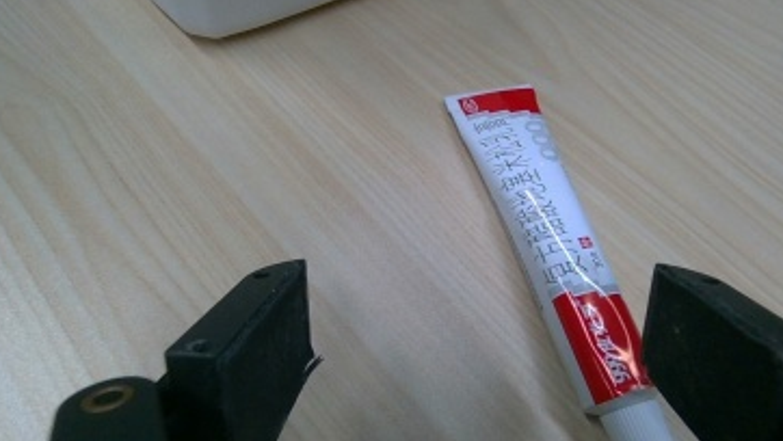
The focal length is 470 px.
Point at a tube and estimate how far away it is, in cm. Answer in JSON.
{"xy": [498, 117], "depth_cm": 16.5}
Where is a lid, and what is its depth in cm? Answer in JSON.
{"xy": [634, 422], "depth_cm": 11.7}
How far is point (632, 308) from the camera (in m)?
0.153
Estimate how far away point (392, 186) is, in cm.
15.7
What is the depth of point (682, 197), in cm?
17.9
